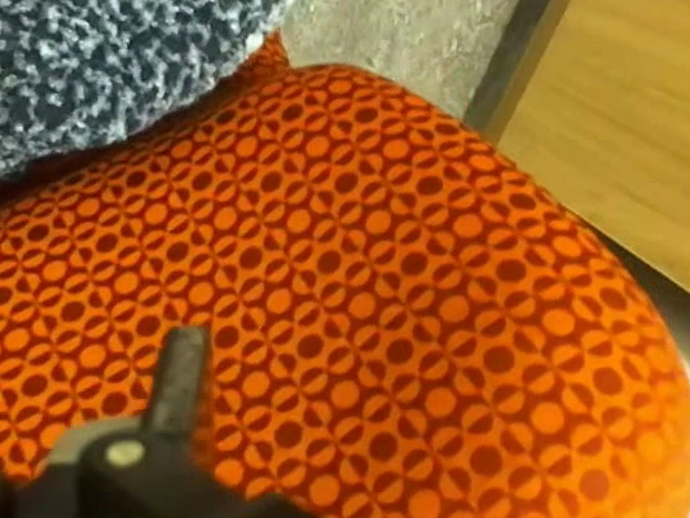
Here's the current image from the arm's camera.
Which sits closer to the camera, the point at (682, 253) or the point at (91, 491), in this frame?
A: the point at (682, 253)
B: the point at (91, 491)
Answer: B
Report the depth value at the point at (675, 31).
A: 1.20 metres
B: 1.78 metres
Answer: A
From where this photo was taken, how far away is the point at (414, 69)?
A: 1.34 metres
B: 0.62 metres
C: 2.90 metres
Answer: A
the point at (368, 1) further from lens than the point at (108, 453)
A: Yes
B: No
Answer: A
